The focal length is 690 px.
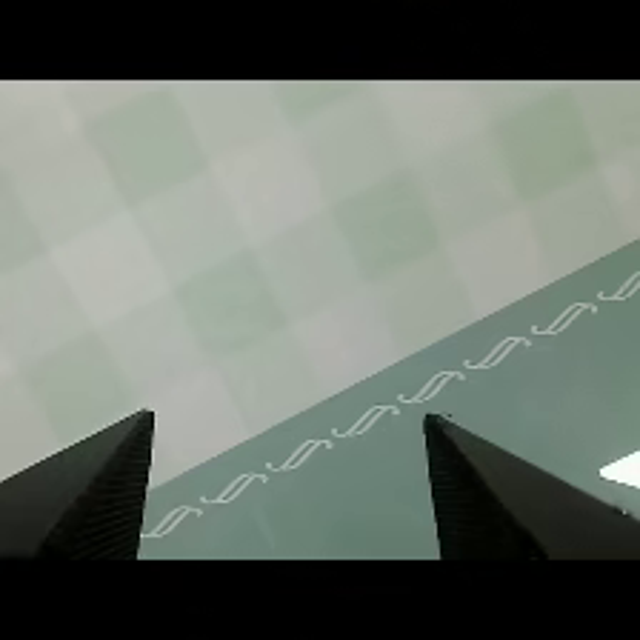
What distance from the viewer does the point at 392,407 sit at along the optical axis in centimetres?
32.4

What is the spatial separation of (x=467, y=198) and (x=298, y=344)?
0.330 ft

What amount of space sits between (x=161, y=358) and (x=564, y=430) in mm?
196

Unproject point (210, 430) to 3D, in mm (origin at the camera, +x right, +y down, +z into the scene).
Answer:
(-41, 46, 319)

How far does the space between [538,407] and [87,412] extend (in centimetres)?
21.2

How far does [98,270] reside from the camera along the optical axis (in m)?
0.301

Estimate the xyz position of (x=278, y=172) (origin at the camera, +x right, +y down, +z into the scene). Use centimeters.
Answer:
(-0.9, -6.9, 30.0)

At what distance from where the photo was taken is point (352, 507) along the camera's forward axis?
0.332 meters

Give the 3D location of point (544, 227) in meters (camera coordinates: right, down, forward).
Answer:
(0.113, -0.048, 0.315)

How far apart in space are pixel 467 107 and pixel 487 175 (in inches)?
1.23

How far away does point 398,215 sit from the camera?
308mm

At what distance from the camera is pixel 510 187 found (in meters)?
0.310

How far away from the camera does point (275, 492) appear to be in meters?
0.327

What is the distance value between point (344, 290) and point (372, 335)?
1.00 inches

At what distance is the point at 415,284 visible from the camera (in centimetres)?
31.5

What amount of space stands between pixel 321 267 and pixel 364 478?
0.341ft

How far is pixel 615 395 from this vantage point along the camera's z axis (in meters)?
0.333

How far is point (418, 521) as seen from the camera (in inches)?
13.22
